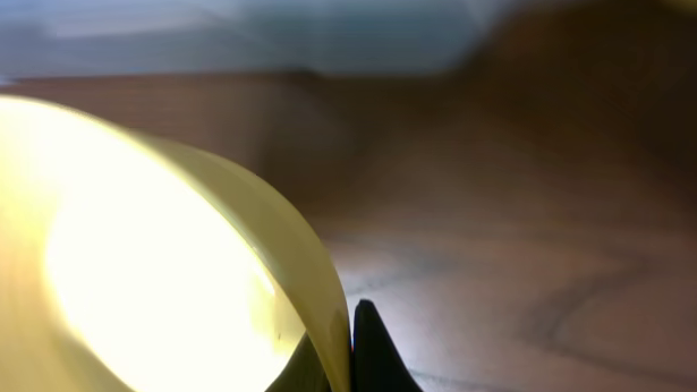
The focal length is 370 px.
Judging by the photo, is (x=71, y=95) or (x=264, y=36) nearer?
(x=264, y=36)

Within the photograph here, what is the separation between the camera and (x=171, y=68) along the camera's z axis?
7.99 inches

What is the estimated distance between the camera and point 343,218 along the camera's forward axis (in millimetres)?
192

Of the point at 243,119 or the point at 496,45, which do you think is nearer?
the point at 496,45

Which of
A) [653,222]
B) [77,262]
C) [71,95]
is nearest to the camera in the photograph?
[77,262]

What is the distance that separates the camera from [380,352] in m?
0.07

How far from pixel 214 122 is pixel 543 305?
19.2cm

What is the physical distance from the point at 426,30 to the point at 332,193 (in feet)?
0.30

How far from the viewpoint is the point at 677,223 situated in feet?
0.53

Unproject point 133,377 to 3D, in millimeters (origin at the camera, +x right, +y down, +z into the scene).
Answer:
(-74, 62, 124)

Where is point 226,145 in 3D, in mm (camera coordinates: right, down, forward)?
(-67, -28, 201)

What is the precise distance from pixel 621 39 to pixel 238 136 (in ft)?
0.62

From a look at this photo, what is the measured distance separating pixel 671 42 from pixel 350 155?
14.8cm

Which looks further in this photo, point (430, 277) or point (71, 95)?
point (71, 95)

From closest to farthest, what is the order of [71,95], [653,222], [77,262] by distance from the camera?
[77,262], [653,222], [71,95]

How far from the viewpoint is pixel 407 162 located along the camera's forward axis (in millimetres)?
184

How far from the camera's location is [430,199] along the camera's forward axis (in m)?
0.18

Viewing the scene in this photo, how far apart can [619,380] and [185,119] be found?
0.26 m

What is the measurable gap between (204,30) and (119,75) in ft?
0.20

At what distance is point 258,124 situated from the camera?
7.74 inches

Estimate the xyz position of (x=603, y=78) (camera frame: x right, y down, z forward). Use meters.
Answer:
(0.114, -0.053, 0.165)

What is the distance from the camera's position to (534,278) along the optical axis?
176 mm

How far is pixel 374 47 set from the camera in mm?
182
